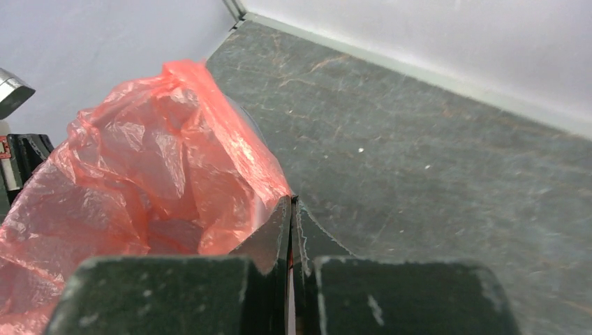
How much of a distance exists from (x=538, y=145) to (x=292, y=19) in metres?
0.504

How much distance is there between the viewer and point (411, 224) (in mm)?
387

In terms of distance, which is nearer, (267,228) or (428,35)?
(267,228)

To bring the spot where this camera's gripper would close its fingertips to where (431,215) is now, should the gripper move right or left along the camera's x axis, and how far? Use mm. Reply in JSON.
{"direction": "right", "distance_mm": 176}

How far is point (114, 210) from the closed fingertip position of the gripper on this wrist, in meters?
0.199

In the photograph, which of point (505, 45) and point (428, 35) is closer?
point (505, 45)

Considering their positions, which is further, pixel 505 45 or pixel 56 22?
pixel 56 22

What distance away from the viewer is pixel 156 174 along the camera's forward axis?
26.0cm

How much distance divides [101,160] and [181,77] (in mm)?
107

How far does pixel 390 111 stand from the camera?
1.541 feet

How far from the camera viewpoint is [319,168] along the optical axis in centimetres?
47.3

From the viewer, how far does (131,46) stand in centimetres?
66.4

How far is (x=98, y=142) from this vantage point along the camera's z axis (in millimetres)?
257

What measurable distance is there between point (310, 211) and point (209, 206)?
0.835ft

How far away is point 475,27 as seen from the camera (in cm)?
37.3

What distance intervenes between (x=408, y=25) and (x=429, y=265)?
49.4 centimetres

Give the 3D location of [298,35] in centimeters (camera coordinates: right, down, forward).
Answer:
(0.8, -28.1, 63.3)

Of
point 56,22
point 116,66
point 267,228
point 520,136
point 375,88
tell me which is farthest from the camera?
point 116,66

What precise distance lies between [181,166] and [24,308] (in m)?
0.152

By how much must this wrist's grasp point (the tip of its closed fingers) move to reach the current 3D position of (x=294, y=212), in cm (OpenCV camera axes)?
(0.2, 0.0, -3.2)

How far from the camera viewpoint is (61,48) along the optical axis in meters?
0.582

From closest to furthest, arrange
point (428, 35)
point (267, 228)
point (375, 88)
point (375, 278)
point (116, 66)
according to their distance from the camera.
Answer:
point (375, 278) < point (267, 228) < point (428, 35) < point (375, 88) < point (116, 66)

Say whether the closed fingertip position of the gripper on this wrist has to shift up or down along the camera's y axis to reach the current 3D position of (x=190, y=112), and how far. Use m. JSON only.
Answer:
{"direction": "up", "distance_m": 0.059}

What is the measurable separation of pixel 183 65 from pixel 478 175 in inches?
14.34

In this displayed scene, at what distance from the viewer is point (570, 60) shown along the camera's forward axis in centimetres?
32.9

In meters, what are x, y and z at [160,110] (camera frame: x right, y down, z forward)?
(-0.109, -0.047, 0.243)

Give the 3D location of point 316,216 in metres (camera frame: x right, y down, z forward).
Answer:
(0.032, 0.070, 0.440)
